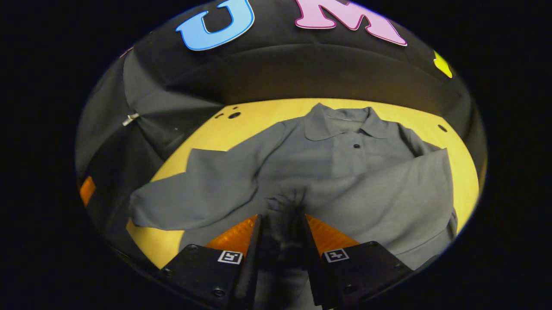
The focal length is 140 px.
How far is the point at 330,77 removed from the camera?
389mm

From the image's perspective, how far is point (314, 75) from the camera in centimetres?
40.0

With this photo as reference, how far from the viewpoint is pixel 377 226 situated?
125 mm

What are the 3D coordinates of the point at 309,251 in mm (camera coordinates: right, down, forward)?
(23, 73, 74)

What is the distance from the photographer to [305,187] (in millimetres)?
207

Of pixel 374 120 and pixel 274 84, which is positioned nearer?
pixel 374 120

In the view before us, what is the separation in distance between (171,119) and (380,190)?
89.4 centimetres

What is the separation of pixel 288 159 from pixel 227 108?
0.541m

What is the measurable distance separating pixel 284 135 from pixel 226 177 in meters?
0.173

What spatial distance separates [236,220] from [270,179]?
0.098 m

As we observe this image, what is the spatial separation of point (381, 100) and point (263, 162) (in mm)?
551

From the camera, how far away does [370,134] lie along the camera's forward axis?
279 millimetres

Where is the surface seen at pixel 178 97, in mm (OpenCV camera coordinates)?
(-509, -364, 518)

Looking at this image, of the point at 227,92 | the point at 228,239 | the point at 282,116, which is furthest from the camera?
the point at 227,92

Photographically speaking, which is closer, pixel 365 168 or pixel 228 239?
pixel 228 239

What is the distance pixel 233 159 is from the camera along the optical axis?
0.947 ft

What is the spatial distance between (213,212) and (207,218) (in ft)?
0.054

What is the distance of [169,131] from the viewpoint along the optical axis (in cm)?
59.8

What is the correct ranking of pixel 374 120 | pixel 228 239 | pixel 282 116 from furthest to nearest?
pixel 282 116, pixel 374 120, pixel 228 239

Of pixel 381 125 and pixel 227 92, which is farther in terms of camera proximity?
pixel 227 92

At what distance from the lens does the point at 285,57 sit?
347mm

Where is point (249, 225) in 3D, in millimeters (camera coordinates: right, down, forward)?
(-27, 75, 121)

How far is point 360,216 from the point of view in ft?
0.475
